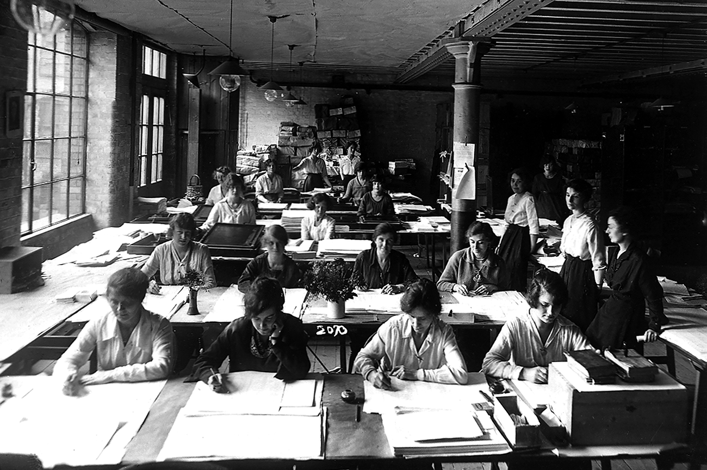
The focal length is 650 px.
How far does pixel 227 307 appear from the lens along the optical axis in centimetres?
422

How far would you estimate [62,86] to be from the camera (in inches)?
282

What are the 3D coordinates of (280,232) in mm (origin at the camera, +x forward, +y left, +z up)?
(4852, 542, 20)

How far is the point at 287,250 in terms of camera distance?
20.5 ft

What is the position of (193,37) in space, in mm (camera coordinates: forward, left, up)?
(9672, 2384, 2938)

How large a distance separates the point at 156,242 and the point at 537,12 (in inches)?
167

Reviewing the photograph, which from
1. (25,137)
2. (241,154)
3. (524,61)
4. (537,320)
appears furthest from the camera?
(241,154)

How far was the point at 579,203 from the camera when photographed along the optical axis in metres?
5.70

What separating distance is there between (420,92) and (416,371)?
13.1 metres

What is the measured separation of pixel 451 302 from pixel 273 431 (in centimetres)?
223

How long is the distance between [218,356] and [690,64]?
376 inches

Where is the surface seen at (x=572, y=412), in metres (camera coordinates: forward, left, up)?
(2.44, -0.82, -0.67)

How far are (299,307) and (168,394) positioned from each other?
4.95 feet

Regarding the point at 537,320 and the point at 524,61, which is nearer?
the point at 537,320

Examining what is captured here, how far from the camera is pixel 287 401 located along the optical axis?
2.73m

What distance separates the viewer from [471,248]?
4.98m

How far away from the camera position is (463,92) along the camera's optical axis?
7.13 meters

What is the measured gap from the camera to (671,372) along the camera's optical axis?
4547 millimetres

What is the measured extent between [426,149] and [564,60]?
5.08 meters

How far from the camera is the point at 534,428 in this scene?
2422 mm

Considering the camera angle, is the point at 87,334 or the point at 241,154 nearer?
the point at 87,334

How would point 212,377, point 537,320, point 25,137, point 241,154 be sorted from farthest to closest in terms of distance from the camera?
point 241,154
point 25,137
point 537,320
point 212,377

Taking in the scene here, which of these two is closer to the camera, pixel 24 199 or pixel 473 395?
pixel 473 395
